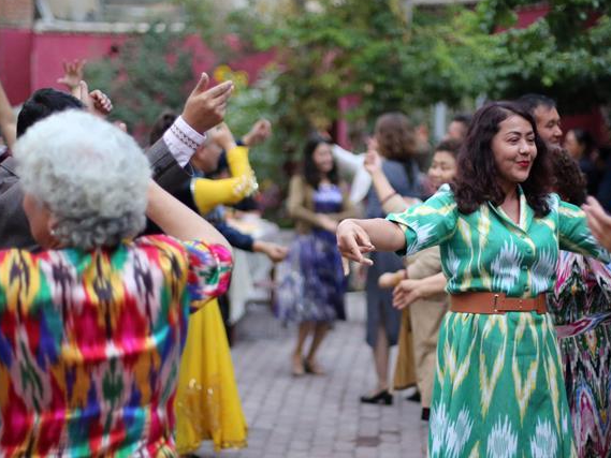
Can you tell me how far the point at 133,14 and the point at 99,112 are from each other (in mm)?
20649

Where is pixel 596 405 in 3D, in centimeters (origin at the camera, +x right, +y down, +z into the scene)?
(134, 82, 484)

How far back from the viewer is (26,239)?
148 inches

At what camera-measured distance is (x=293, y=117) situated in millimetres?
16698

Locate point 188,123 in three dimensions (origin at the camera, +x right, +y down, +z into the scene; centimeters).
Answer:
(-40, -36, 366)

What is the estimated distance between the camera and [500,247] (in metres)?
3.95

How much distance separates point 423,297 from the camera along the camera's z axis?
4758 millimetres

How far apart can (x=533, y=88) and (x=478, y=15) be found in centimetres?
457

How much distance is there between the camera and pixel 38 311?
8.65 feet

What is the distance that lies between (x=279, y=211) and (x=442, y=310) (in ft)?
30.7

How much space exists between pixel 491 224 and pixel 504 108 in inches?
20.2

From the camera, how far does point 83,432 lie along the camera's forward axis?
8.87ft

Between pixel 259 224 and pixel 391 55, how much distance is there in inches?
153

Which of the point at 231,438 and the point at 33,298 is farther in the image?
the point at 231,438

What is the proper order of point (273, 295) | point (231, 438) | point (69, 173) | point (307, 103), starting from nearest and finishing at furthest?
1. point (69, 173)
2. point (231, 438)
3. point (273, 295)
4. point (307, 103)

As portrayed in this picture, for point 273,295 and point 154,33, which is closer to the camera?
point 273,295

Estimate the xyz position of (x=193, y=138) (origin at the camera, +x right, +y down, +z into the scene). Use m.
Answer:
(-0.38, -0.31, 3.67)

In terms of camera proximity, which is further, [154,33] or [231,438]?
[154,33]

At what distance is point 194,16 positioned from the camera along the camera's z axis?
2023 cm

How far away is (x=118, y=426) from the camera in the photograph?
273cm

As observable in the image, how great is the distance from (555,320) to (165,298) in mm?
2612

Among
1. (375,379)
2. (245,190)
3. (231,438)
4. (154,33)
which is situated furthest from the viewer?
(154,33)

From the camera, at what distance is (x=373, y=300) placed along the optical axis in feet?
28.4
